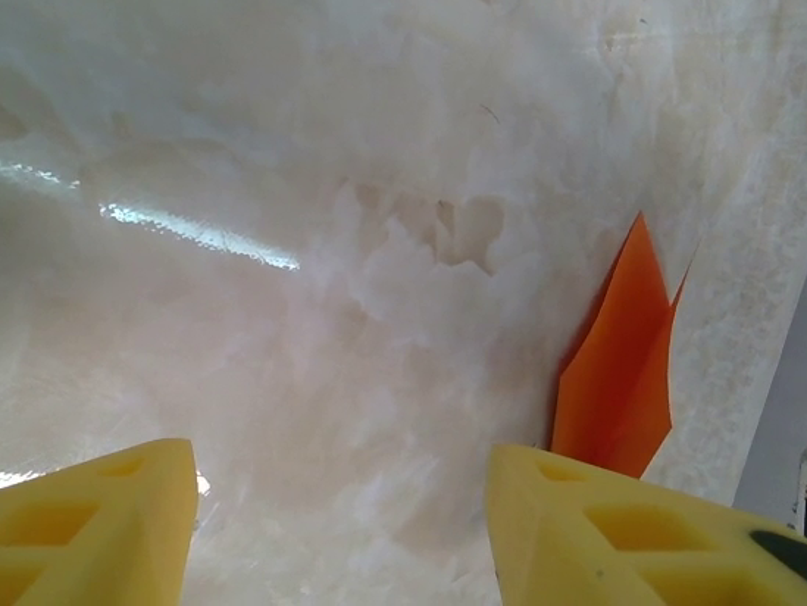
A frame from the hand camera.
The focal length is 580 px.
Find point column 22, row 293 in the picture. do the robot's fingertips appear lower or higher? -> Lower.
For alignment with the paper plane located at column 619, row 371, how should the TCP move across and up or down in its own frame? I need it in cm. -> Right 15 centimetres, then down 12 centimetres.
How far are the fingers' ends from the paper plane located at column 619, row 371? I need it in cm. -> 26 centimetres.
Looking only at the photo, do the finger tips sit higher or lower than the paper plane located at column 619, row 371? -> Lower.
